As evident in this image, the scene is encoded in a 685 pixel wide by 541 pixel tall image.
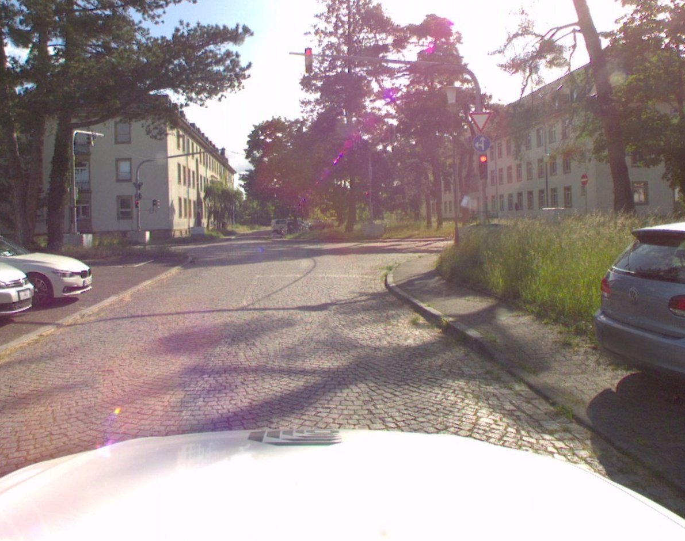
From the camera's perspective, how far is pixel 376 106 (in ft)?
139

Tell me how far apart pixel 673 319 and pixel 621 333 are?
52 centimetres

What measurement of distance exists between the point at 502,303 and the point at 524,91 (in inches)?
683

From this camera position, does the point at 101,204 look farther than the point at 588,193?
No

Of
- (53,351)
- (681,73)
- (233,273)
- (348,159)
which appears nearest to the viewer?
(53,351)

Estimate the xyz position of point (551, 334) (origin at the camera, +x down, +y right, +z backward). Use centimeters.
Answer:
(72, 244, -708)

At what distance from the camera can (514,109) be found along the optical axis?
22.3 m

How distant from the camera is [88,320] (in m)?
9.49

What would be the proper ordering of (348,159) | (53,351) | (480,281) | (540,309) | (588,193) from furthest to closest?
1. (588,193)
2. (348,159)
3. (480,281)
4. (540,309)
5. (53,351)

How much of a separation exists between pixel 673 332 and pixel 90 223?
2060 inches

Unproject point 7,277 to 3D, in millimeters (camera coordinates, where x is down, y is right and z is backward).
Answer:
(112, -5361, -8429)

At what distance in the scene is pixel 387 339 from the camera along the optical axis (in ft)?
24.1

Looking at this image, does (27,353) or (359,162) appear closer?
(27,353)

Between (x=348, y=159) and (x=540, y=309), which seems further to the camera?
(x=348, y=159)

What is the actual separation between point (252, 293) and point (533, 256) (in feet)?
17.9

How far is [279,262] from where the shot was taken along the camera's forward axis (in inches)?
806

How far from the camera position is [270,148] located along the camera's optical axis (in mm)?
60043

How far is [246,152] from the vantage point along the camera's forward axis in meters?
59.5

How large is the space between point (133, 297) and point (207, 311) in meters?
3.51

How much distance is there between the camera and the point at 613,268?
5.28 m

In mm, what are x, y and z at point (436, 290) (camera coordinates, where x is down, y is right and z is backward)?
(363, 1798, -11554)

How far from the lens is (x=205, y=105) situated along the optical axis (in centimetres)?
2236

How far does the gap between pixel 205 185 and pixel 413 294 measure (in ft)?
219
